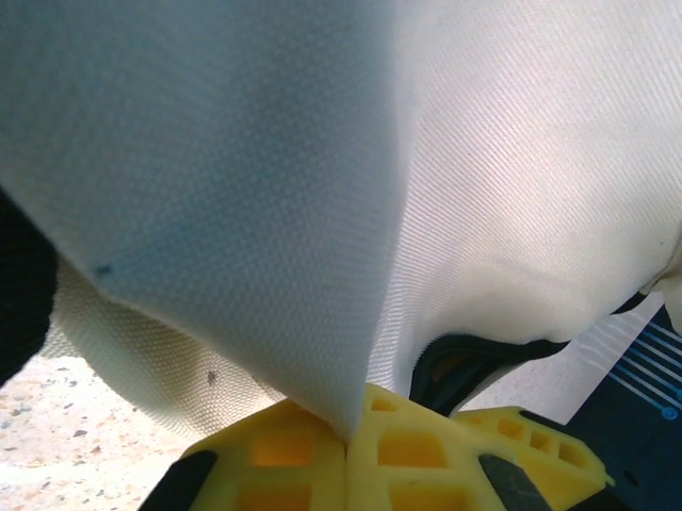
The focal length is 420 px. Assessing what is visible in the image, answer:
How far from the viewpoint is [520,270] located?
0.457ft

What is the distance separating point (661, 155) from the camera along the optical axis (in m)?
0.118

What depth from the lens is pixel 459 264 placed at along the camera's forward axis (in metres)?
0.132

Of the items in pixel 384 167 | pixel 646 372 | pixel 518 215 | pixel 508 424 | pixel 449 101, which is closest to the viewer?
pixel 384 167

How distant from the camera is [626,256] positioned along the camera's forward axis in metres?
0.141

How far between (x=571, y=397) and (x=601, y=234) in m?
0.526

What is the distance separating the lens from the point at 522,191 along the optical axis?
0.394 ft

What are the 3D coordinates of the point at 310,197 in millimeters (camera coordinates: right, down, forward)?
(-4, -8, 59)

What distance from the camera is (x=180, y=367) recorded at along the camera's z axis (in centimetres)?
8.9

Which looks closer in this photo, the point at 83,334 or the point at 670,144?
the point at 83,334

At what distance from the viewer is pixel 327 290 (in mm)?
62

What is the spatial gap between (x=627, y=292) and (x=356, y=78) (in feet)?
0.481

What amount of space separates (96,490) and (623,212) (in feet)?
0.600

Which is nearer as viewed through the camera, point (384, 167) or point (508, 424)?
point (384, 167)

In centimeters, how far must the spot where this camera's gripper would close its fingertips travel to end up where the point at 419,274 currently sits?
4.8

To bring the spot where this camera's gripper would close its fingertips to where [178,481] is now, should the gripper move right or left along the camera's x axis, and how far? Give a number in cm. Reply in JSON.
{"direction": "left", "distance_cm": 2.3}

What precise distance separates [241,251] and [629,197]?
127 mm

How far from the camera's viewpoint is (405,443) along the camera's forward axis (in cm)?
7.0

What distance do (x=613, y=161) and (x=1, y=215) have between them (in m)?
0.140

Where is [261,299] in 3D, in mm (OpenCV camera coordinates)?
(-10, 6, 55)

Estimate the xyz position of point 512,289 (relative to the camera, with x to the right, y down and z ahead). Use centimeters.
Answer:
(6.0, 1.2, 14.4)

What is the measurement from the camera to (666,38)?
3.93 inches

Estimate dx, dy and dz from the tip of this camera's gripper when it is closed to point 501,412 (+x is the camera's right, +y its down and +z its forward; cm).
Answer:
(6.7, 3.3, 8.3)

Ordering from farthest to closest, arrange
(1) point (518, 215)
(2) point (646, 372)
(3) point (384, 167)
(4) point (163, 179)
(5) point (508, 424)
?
(2) point (646, 372) → (5) point (508, 424) → (1) point (518, 215) → (3) point (384, 167) → (4) point (163, 179)

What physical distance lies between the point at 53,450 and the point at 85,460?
1.1 centimetres

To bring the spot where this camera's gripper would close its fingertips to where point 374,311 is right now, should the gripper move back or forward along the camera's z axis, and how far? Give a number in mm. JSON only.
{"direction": "back", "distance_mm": 23}
